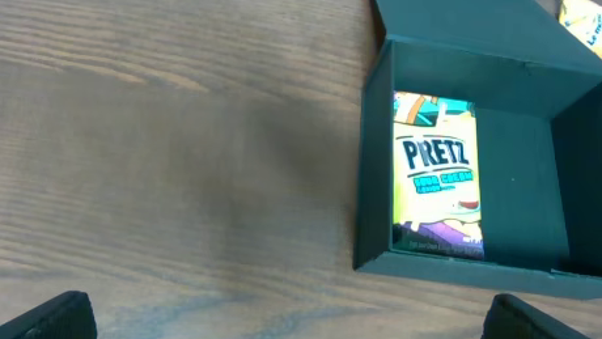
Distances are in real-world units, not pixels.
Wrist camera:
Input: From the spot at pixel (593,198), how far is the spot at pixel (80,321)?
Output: roughly 16.1 inches
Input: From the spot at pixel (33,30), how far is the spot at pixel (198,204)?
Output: roughly 9.6 inches
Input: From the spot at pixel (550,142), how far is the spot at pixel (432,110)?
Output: roughly 5.4 inches
